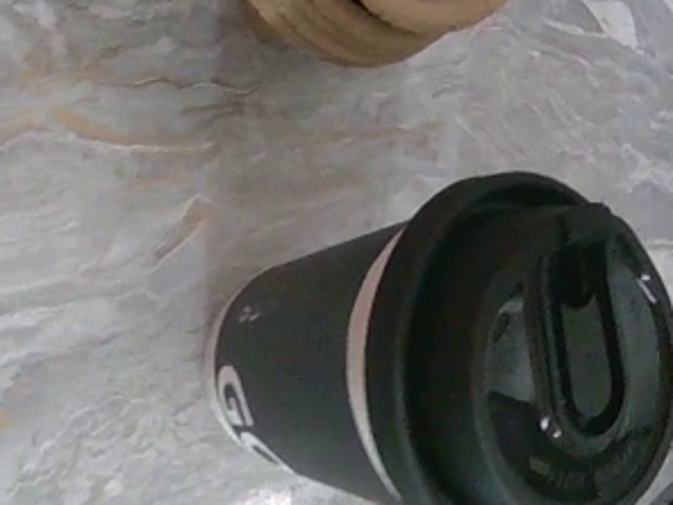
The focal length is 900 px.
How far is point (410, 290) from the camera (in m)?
0.18
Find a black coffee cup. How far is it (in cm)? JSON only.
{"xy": [464, 365], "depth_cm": 17.4}
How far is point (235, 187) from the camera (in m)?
0.28
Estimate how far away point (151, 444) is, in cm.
26.4
